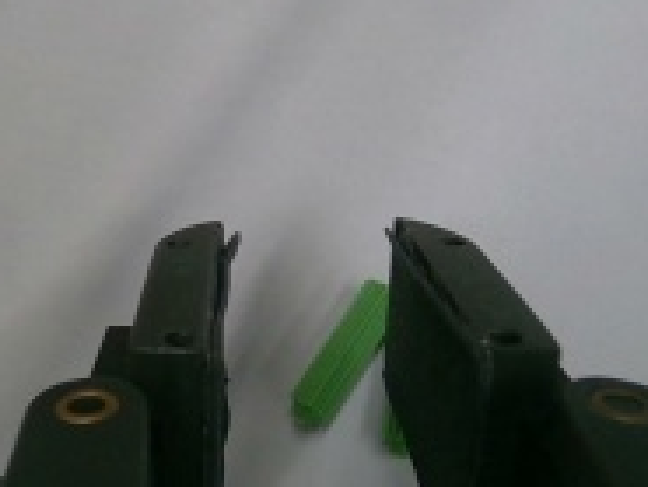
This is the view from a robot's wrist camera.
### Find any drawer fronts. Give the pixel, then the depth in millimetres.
I can't see the drawer fronts here.

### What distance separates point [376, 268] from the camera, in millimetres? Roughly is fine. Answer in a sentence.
In camera coordinates, point [376, 268] has a depth of 132 millimetres.

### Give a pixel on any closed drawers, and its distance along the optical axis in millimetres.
No closed drawers in view, so I can't say.

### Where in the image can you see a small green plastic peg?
[338, 355]

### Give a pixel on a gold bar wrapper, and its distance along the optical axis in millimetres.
No gold bar wrapper in view, so I can't say.

